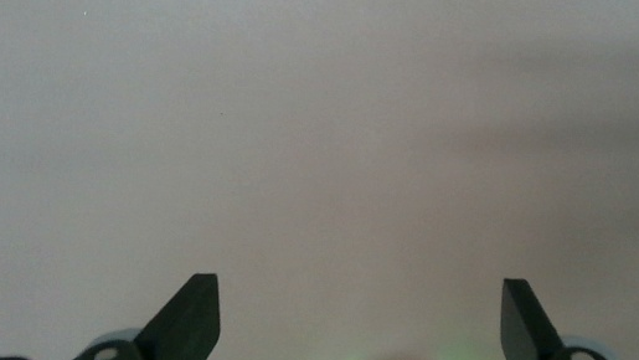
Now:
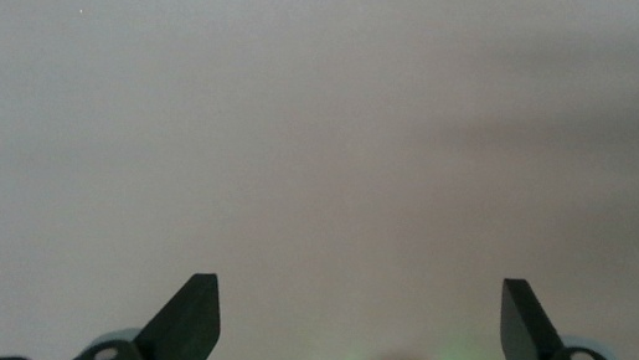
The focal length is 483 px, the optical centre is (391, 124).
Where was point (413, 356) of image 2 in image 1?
[413, 358]
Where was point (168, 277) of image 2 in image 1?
[169, 278]
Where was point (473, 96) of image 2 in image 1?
[473, 98]
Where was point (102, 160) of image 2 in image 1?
[104, 161]
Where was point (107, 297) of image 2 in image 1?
[108, 298]
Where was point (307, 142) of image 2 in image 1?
[308, 143]
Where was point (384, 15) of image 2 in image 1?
[385, 17]
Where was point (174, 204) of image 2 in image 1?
[175, 205]
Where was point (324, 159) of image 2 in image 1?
[325, 160]
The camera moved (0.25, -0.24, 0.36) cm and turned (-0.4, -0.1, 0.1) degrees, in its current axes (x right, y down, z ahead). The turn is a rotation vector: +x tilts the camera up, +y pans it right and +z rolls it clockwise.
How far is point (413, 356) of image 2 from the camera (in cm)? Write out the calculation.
Match in image 1: (413, 358)
Lens distortion: small
Corrected for the turn = (413, 358) rotated by (0.4, 0.1, -0.1) degrees = (414, 354)
Disparity in y = 354 - 356 = -2 px, too small to triangulate
Estimated depth: about 71.0 cm
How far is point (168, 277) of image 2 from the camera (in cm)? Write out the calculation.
Match in image 1: (169, 278)
Lens distortion: small
Corrected for the turn = (169, 278) rotated by (0.4, 0.1, -0.1) degrees = (171, 275)
Disparity in x = 171 - 168 = 3 px, too small to triangulate
Estimated depth: about 68.5 cm
